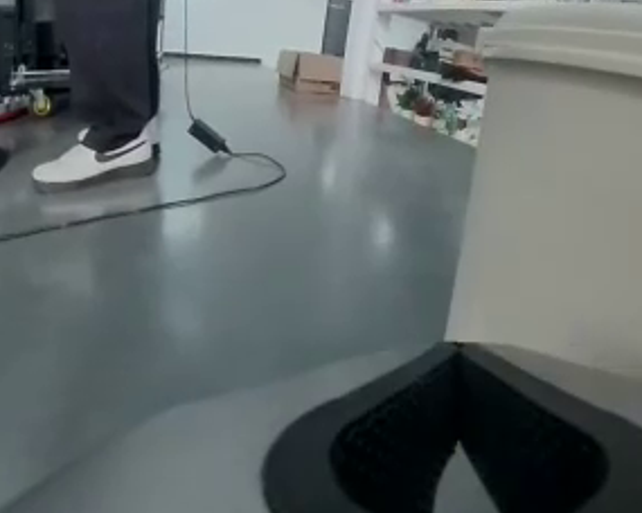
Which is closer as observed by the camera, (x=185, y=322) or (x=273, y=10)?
(x=185, y=322)

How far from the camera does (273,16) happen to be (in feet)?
15.410

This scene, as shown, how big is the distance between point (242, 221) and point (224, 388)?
1.361 feet

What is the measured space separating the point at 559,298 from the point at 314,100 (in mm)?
2295

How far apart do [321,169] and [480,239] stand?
87.5 cm

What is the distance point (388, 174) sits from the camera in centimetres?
108.3

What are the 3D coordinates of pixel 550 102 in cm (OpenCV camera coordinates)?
(12.8, -8.7, 14.9)

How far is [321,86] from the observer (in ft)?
8.211

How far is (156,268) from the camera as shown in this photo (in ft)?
1.999

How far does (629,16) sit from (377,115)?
2033 millimetres

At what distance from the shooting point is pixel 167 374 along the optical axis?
43.4 centimetres

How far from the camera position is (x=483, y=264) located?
0.246 meters

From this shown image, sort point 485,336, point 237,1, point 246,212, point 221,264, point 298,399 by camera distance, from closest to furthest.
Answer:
1. point 485,336
2. point 298,399
3. point 221,264
4. point 246,212
5. point 237,1

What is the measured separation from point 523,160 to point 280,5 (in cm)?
588.2

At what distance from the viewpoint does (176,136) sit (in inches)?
49.26

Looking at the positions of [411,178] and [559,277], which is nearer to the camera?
[559,277]

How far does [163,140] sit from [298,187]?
591mm

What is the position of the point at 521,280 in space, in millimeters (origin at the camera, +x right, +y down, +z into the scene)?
(135, 22, 211)

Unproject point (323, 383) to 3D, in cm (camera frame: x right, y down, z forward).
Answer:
(-0.2, 15.2, 42.5)

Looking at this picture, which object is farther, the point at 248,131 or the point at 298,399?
the point at 248,131

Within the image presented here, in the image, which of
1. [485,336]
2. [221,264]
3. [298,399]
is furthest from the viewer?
[221,264]

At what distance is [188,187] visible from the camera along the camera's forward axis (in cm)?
88.5

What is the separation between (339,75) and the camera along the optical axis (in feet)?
8.161
